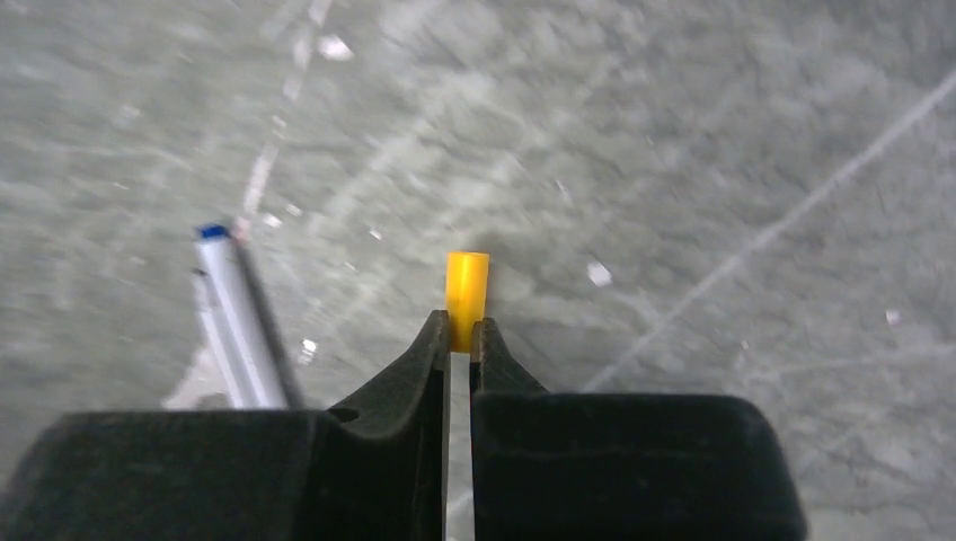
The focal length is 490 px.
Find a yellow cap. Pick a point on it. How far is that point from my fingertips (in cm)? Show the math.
Where the fingertips would meet: pixel (467, 329), depth ~ 14.9 cm
Yellow cap: pixel (466, 284), depth ~ 15.4 cm
Ahead = object depth - fingertip depth = 15.4 - 14.9 = 0.5 cm
Right of the fingertips ~ -0.1 cm
Down from the fingertips ~ -1.4 cm
Straight-line distance = sqrt(ahead**2 + right**2 + down**2) = sqrt(0.5**2 + (-0.1)**2 + (-1.4)**2) = 1.5 cm
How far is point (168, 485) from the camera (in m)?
0.032
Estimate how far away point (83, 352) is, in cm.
17.9
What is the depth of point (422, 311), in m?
0.169
